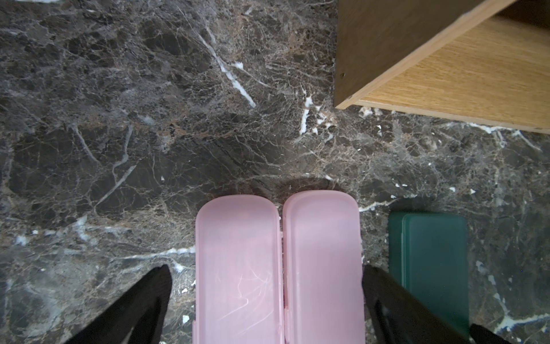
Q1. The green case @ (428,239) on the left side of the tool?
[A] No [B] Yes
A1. [A] No

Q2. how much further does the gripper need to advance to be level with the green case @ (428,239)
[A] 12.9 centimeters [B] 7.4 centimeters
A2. [B] 7.4 centimeters

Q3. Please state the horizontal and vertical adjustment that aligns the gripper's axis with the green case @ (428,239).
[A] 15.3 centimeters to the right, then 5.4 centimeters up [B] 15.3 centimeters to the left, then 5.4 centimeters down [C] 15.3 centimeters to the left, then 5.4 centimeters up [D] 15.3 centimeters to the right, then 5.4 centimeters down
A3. [D] 15.3 centimeters to the right, then 5.4 centimeters down

